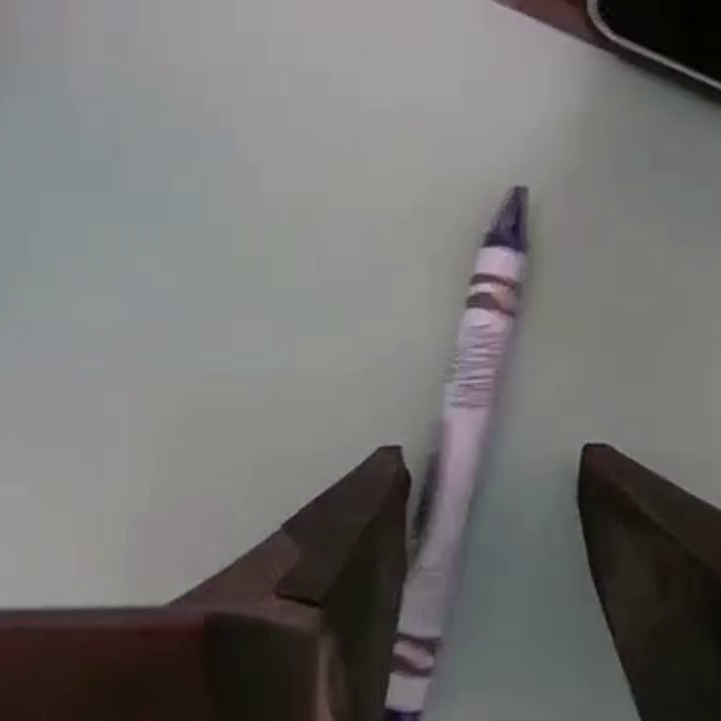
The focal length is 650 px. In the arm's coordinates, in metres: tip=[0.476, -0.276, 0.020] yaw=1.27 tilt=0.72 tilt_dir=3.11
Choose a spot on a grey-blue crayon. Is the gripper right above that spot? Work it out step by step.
Grey-blue crayon: at (467, 341)
Spot straight below the gripper: (492, 479)
Error right in the image ≈ -0.002 m
Error up in the image ≈ 0.022 m
Image right, in the arm's axes = (cos(yaw), sin(yaw)) = (cos(1.27), sin(1.27)) = (0.296, 0.955)
Image up, in the arm's axes = (-sin(yaw), cos(yaw)) = (-0.955, 0.296)
Move = error right × image right + error up × image up = -0.002 × (0.296, 0.955) + 0.022 × (-0.955, 0.296) = (-0.022, 0.005) m
New position = tip + move = (0.476, -0.276) + (-0.022, 0.005) = (0.454, -0.271) m
Length of the move = √((-0.022)² + 0.005²) = 0.023 m
Lined up (within 0.02 m)? 0.023 ≥ 0.02, so no
